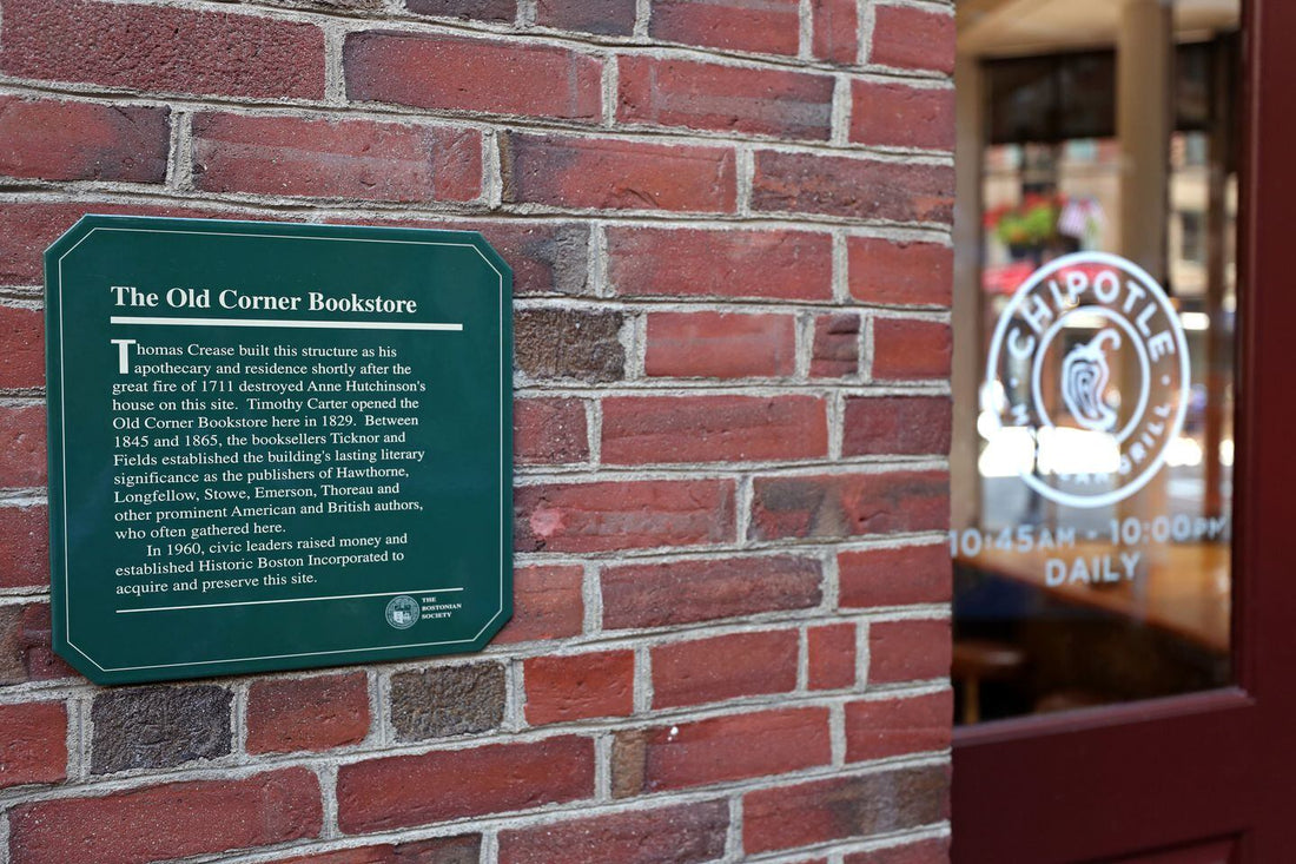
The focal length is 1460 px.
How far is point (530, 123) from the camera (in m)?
1.019
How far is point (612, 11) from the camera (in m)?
1.035
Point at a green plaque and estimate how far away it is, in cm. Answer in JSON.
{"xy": [275, 446], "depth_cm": 96.0}
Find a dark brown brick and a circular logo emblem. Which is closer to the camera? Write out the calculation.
Dark brown brick: pixel (158, 726), depth ≈ 95.7 cm
Circular logo emblem: pixel (1085, 378), depth ≈ 153.5 cm
Depths: 95.7 < 153.5
Answer: dark brown brick
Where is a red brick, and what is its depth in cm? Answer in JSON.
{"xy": [336, 158], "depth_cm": 97.6}
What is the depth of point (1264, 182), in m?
1.472
